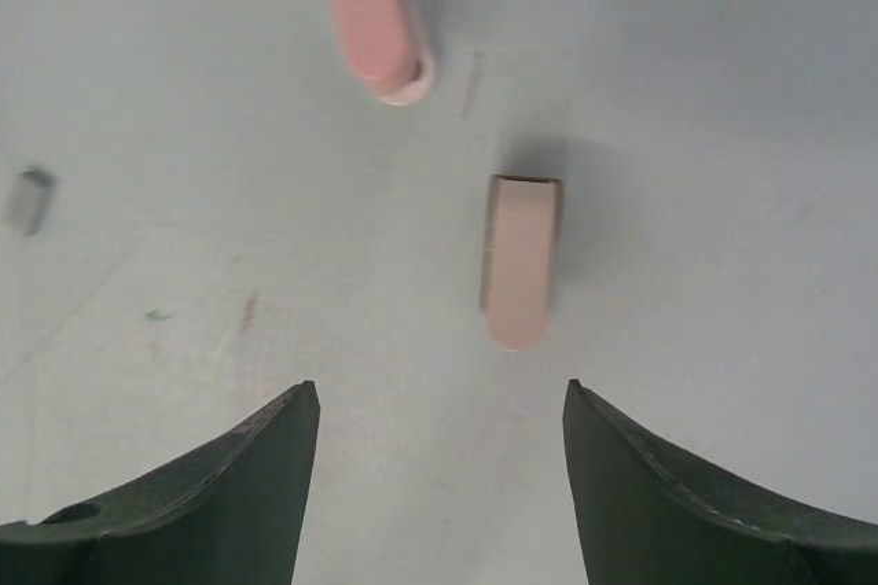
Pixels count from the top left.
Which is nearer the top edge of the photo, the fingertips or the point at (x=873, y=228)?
The point at (x=873, y=228)

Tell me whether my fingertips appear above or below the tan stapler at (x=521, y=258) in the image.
Below

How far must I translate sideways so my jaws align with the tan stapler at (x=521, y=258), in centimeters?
2.9 cm to the right

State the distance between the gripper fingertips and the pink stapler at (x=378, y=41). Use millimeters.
About 118 mm

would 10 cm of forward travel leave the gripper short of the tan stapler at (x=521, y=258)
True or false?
False

